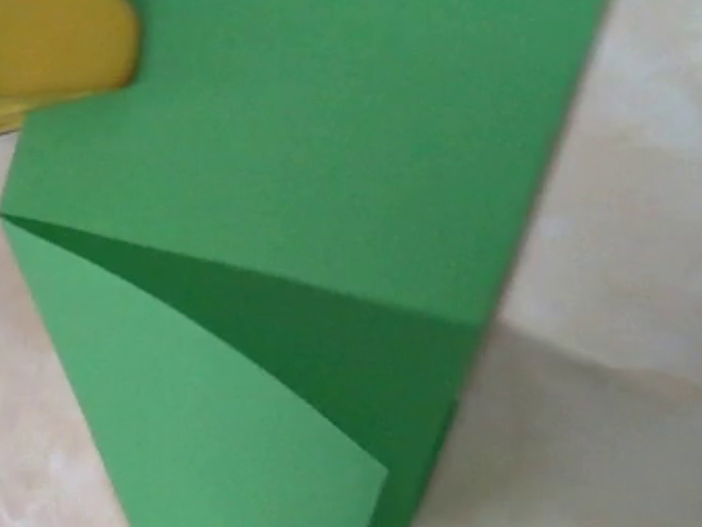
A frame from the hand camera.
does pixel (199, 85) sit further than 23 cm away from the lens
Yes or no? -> No.
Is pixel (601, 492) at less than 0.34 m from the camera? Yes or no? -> Yes.
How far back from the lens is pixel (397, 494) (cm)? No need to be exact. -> 16 cm.
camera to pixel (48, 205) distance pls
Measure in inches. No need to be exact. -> 6 in.
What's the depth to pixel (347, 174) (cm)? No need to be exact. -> 16 cm.
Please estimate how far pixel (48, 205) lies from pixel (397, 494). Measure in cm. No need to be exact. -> 9 cm.
